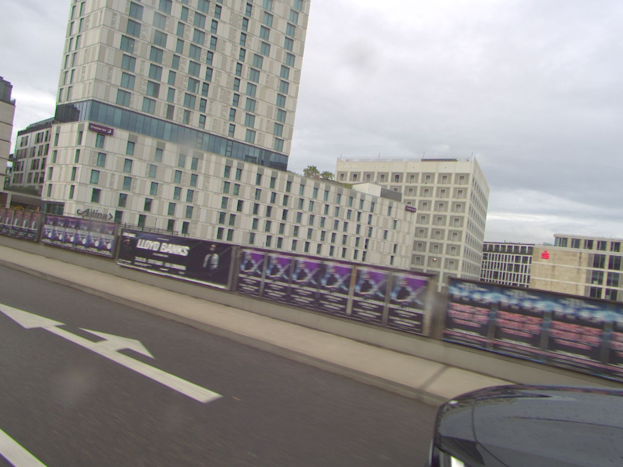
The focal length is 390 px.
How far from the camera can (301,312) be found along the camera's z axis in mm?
6905

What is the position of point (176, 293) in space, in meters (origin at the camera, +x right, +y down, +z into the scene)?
(-2.99, 1.28, 8.54)

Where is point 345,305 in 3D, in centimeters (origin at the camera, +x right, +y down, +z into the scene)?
(56, 114, 641)

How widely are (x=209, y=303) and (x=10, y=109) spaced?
9135 centimetres

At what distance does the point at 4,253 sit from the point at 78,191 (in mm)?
58504

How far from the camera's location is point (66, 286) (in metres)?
8.12

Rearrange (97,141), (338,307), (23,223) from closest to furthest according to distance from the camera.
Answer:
(338,307) → (23,223) → (97,141)

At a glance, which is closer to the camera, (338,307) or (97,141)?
(338,307)

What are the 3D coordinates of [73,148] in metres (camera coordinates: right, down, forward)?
(-39.60, -13.63, 64.42)

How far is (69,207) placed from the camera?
62.9m

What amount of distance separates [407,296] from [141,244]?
21.1 feet

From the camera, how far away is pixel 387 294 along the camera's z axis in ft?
19.9

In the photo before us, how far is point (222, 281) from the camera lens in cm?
784

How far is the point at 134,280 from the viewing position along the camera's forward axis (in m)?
9.30

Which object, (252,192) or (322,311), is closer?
(322,311)

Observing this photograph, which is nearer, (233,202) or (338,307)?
(338,307)

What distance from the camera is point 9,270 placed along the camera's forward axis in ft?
30.9

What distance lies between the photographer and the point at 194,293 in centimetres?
823

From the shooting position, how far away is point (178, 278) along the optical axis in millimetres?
8447

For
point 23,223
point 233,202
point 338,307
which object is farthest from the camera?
point 233,202

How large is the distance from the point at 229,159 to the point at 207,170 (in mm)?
4849

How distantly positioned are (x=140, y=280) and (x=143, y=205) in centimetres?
6348

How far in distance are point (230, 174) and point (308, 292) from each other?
71755 millimetres
